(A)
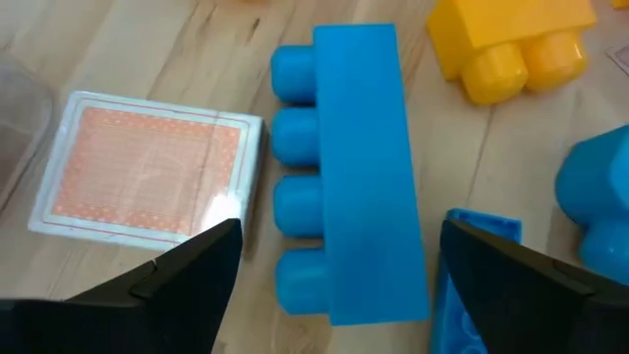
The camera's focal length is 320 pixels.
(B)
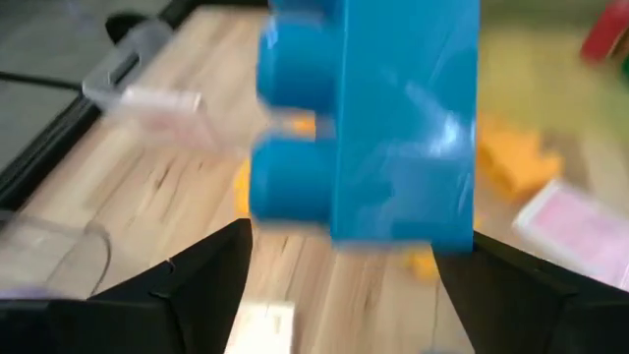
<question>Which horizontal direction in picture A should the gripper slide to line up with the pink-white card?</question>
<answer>Left</answer>
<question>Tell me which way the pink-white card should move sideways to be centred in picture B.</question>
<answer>Left</answer>
